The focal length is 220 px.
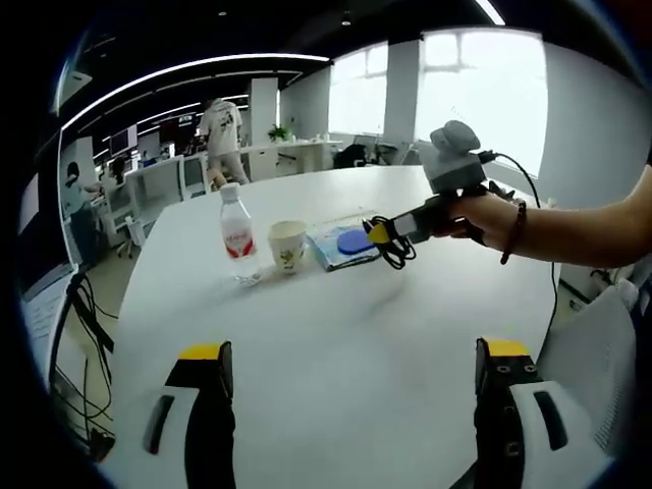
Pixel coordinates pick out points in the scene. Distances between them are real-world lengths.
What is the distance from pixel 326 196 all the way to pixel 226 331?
59.5cm

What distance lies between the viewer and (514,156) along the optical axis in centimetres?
162.8

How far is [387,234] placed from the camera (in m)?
0.277

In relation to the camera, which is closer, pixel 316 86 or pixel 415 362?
pixel 415 362

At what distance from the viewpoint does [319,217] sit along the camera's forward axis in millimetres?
599

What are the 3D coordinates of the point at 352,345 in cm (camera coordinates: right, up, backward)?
(0.8, -12.4, -26.5)

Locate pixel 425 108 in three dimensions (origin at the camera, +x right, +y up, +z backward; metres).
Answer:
(1.062, 1.941, -2.322)

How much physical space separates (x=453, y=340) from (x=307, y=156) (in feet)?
12.461

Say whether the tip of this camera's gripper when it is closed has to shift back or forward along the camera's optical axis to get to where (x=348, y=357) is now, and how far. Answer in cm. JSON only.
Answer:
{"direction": "forward", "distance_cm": 12.6}

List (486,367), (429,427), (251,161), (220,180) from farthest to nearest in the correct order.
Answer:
(251,161), (220,180), (429,427), (486,367)

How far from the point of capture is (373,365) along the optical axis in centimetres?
24.0

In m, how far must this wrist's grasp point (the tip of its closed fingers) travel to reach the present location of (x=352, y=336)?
0.167

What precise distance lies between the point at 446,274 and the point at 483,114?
8.197 ft

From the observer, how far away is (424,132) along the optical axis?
2498 millimetres

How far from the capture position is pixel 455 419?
0.167 metres

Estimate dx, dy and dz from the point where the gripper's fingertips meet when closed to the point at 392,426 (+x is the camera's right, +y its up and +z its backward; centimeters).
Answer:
(5.1, -13.5, -4.6)

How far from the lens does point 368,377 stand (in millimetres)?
226

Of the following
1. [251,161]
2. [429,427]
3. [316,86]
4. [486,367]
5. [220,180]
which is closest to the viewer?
[486,367]

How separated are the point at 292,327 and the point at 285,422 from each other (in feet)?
0.451

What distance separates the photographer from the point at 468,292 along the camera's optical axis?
0.350 m

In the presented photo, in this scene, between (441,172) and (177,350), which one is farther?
(177,350)

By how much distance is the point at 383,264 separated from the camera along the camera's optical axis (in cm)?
42.2

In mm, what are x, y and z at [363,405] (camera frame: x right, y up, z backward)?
(18, -170, -193)

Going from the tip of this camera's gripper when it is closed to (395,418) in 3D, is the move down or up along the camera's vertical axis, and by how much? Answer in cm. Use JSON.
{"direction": "down", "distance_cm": 13.0}

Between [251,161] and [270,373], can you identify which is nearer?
[270,373]

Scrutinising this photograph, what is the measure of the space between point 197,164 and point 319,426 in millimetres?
2134

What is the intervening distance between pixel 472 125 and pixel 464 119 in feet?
0.444
